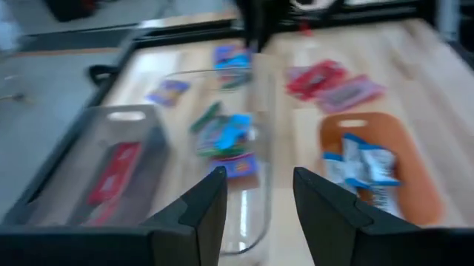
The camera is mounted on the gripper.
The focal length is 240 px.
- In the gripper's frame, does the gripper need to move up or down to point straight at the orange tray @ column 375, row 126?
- Shift down.
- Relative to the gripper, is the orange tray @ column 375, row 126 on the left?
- No.
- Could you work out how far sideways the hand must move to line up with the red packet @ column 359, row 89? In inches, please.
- About 8.0 in right.
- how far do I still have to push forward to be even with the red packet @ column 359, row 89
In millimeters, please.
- 331 mm forward.
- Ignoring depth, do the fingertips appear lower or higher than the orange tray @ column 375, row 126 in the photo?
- In the photo, the fingertips appear lower than the orange tray @ column 375, row 126.
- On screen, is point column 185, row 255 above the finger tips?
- No.
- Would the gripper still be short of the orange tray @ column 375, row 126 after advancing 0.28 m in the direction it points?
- No.
